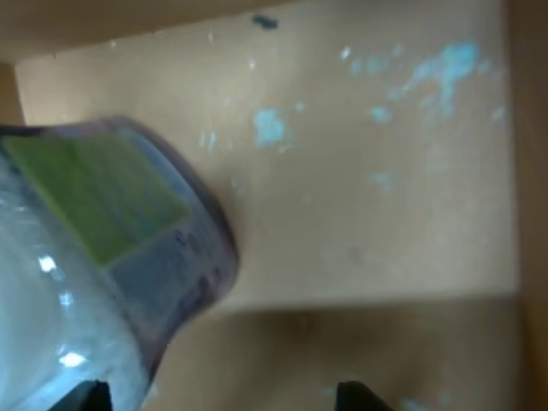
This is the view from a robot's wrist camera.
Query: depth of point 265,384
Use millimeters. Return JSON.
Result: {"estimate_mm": 209}
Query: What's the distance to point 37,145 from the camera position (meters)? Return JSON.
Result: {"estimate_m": 0.126}
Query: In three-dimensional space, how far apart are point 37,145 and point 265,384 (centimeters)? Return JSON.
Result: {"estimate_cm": 13.4}
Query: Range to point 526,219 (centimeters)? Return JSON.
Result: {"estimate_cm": 17.4}
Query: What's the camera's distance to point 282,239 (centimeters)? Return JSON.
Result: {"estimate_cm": 19.8}
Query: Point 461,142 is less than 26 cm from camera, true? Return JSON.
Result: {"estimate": true}
